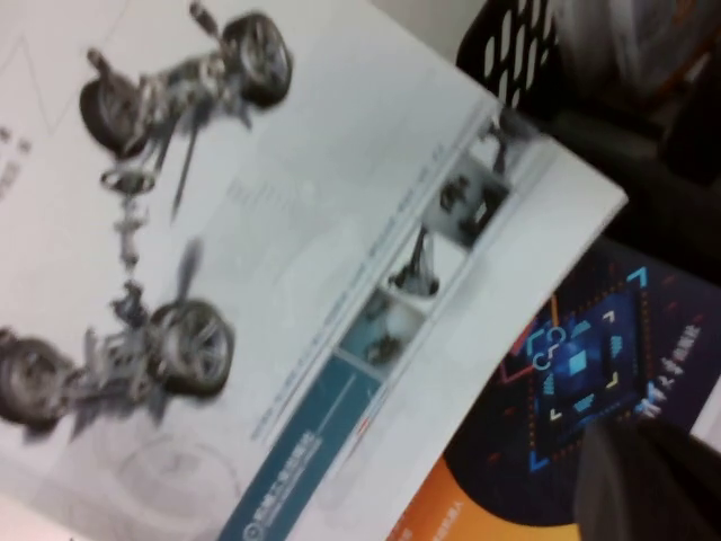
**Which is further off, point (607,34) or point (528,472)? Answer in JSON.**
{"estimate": "point (607,34)"}

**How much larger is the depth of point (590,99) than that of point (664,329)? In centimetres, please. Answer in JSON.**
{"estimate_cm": 10.3}

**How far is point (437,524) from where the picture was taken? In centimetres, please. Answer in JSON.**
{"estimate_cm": 24.6}

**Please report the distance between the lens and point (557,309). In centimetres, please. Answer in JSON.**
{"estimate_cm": 25.2}

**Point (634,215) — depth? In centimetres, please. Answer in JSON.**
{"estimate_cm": 25.6}

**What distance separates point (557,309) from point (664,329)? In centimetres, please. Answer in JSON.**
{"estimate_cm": 3.6}

